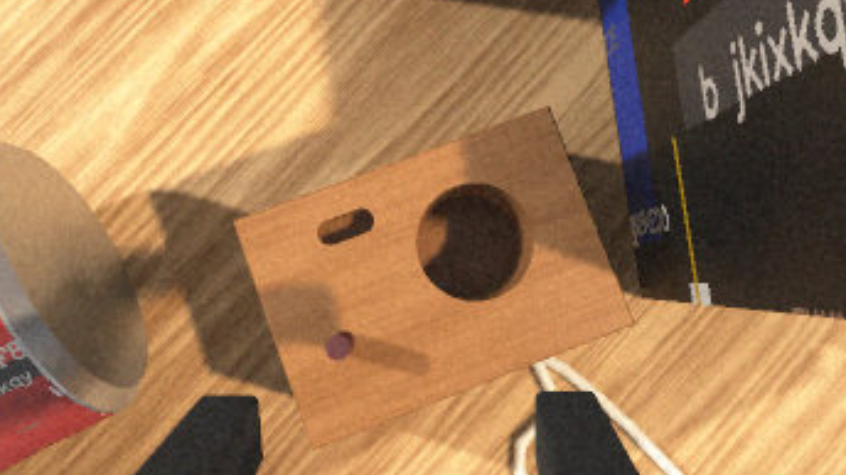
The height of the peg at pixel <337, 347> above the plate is 1.4 cm.
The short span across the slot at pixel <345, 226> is 0.6 cm.
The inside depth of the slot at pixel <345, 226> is 0.8 cm.
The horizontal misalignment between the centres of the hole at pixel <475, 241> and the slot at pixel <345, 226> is 3.0 cm.
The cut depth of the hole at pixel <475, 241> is 2.9 cm.
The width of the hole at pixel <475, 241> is 2.7 cm.
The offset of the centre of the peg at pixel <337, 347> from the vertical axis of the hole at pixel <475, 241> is 3.8 cm.
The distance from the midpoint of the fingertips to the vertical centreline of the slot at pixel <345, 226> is 3.6 cm.
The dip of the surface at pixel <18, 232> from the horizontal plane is 90°.
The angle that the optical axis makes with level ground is 87°.
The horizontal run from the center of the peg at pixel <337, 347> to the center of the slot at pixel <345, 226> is 2.6 cm.
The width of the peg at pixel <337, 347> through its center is 0.5 cm.
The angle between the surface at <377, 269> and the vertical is 90°.
